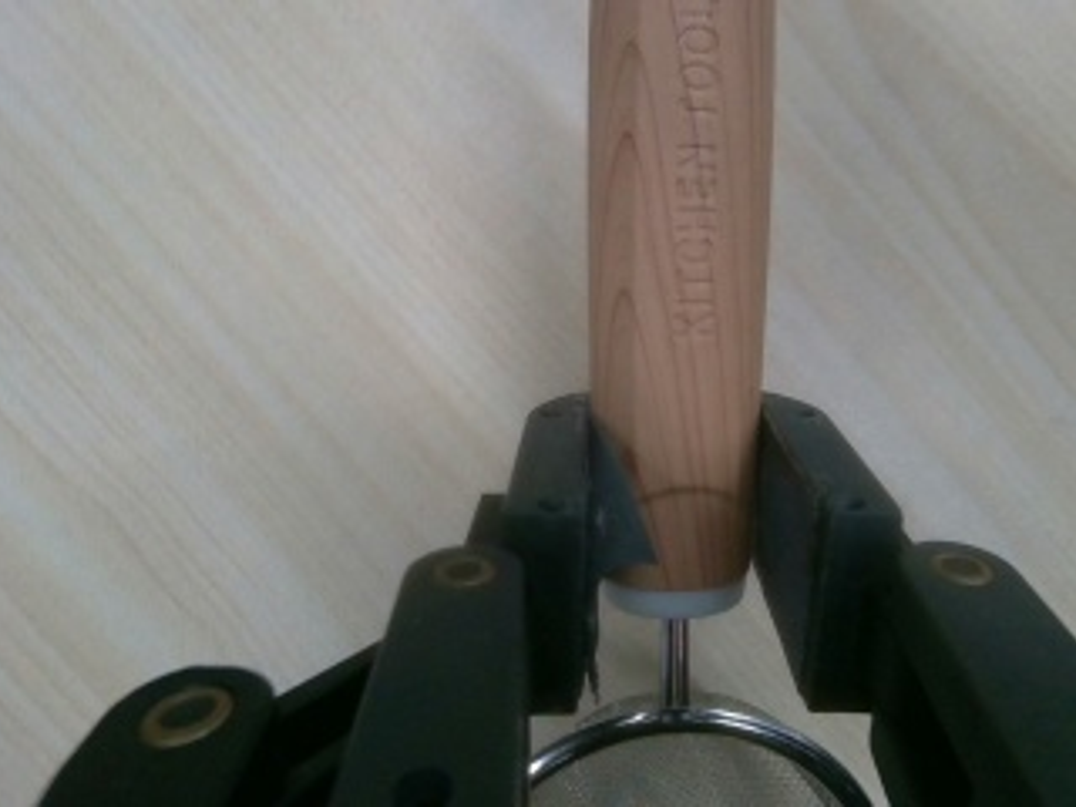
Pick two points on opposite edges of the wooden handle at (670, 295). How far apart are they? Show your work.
Real span ~ 2.1 cm
Edge pixels: (593, 295), (764, 295)
Span in the image = 764 - 593 = 171 px
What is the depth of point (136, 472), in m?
0.138
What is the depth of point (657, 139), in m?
0.083
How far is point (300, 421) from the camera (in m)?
0.141
